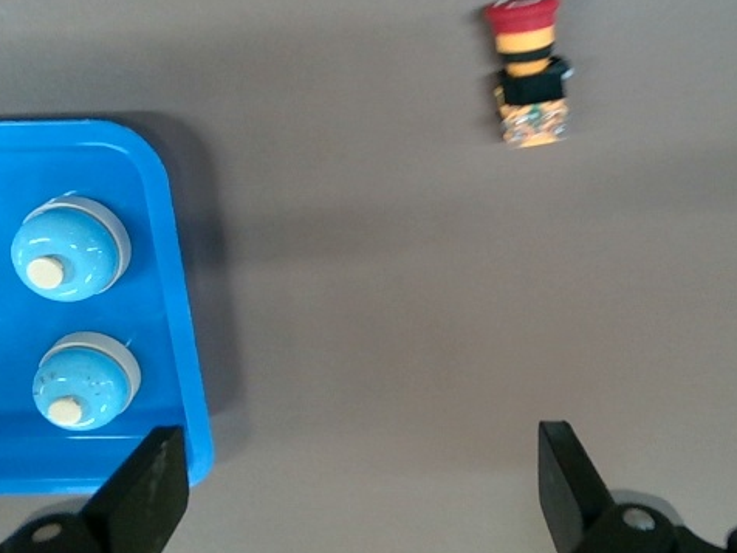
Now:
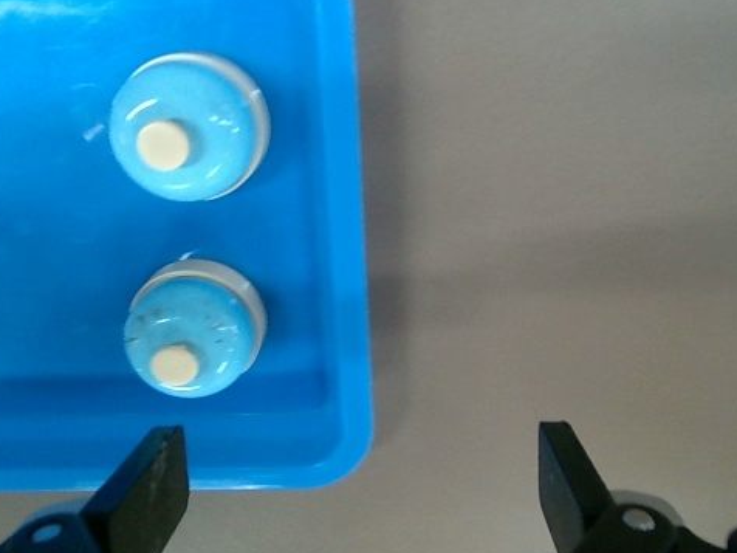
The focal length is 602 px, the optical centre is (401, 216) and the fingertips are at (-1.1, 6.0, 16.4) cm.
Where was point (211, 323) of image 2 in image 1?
[91, 382]
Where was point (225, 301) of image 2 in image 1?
[102, 364]
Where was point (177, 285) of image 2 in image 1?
[67, 355]
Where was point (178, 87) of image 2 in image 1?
[56, 230]
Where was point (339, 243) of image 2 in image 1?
[175, 328]
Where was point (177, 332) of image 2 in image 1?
[67, 388]
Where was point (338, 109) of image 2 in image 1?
[166, 243]
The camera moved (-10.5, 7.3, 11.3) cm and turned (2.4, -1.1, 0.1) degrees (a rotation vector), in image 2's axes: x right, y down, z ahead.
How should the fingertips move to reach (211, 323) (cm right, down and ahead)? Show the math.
Same point in image 1: (91, 382)
Lens distortion: small
Corrected for the turn = (91, 382) rotated by (-2.4, 1.1, -0.1) degrees = (102, 408)
Disparity in x = 102 - 211 = -109 px
Pixels from centre = 102 - 401 = -299 px
Depth = (focal length * move right - pixels from centre * move ahead) / disparity = (602 * (-10.5) - (-299) * 11.3) / (-109) = (-6321 - (-3378.7)) / (-109) = -2942.3 / (-109) = 27.0 cm
Right of the camera = (x - centre x) * depth / focal length = (211 - 401) * 27.0 / 602 = -8.5 cm
Down from the camera = (y - centre y) * depth / focal length = (323 - 216) * 27.0 / 602 = 4.8 cm
From the fingertips = (right, down, depth) - fingertips = (-8.5, 4.8, 27.0) - (-1.1, 6.0, 16.4) = (-7.4, -1.2, 10.6) cm
Is that point where the fingertips would close? no
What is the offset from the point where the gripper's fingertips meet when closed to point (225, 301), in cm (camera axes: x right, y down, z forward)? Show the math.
Same point in image 1: (102, 364)
Lens distortion: small
Corrected for the turn = (102, 364) rotated by (-2.4, 1.1, -0.1) degrees = (113, 390)
Disparity in x = 113 - 225 = -112 px
Pixels from centre = 113 - 401 = -288 px
Depth = (focal length * move right - pixels from centre * move ahead) / disparity = (602 * (-10.5) - (-288) * 11.3) / (-112) = (-6321 - (-3254.4)) / (-112) = -3066.6 / (-112) = 27.4 cm
Right of the camera = (x - centre x) * depth / focal length = (225 - 401) * 27.4 / 602 = -8.0 cm
Down from the camera = (y - centre y) * depth / focal length = (301 - 216) * 27.4 / 602 = 3.9 cm
From the fingertips = (right, down, depth) - fingertips = (-8.0, 3.9, 27.4) - (-1.1, 6.0, 16.4) = (-6.9, -2.1, 11.0) cm
Is that point where the fingertips would close? no
